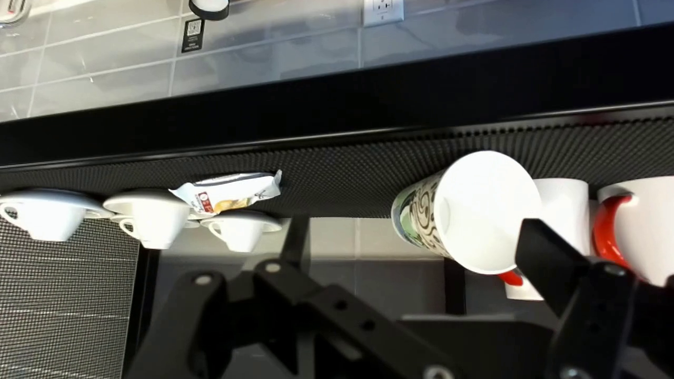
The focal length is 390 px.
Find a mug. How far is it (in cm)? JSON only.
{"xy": [658, 226], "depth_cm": 33.1}
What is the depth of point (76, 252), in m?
0.625
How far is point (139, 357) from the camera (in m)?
0.081
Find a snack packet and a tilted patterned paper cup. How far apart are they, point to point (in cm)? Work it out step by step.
Snack packet: at (231, 192), depth: about 35.2 cm
Tilted patterned paper cup: at (415, 216), depth: about 30.7 cm
Gap across the image: about 16.0 cm
Depth gap = 35.2 - 30.7 = 4.5 cm
Distance = sqrt(gap across the image^2 + depth gap^2) = sqrt(16.0^2 + 4.5^2) = 16.6 cm
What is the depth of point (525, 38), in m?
0.577
